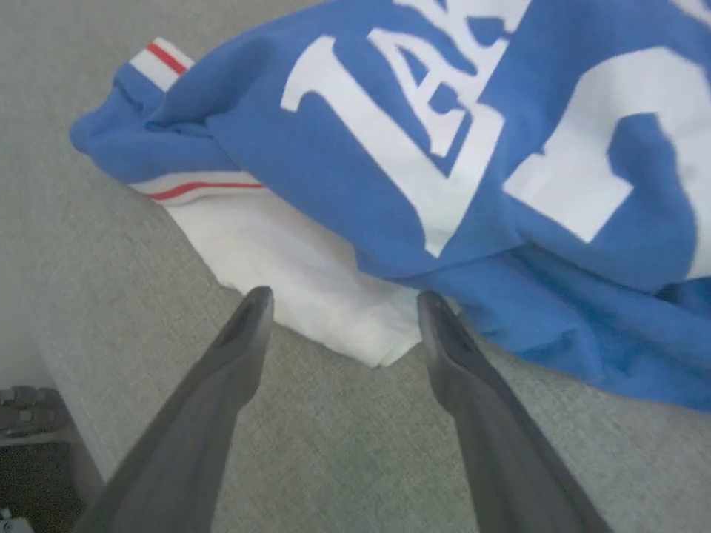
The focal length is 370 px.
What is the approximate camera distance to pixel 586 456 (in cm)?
12.0

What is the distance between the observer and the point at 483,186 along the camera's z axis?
0.107m

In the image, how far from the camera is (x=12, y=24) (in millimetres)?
193

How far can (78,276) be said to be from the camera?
0.491 feet

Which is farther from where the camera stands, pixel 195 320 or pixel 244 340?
pixel 195 320

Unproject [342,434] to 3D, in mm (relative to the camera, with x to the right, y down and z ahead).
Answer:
(-4, 58, 125)

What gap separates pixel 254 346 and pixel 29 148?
0.580ft

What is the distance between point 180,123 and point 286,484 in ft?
0.451

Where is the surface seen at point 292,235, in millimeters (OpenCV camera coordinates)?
(-24, -12, 140)

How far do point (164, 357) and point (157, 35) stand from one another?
0.167 m

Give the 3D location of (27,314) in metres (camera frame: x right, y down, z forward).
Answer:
(-0.143, 0.021, 0.148)

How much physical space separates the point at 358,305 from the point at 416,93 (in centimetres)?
7.2

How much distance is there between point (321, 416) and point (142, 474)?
7.7 centimetres

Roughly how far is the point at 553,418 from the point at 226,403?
0.349 ft

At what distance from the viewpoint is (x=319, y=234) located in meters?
0.139

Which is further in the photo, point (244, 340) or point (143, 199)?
point (143, 199)

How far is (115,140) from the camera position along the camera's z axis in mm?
135

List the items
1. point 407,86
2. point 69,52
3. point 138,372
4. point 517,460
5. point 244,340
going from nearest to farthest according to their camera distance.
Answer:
point 517,460 → point 244,340 → point 407,86 → point 138,372 → point 69,52

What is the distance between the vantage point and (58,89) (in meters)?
0.176

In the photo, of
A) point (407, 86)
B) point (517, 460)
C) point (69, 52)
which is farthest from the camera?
point (69, 52)

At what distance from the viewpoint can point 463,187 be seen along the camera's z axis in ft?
0.351

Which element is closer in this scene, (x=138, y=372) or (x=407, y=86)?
(x=407, y=86)

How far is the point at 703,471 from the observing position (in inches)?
4.65
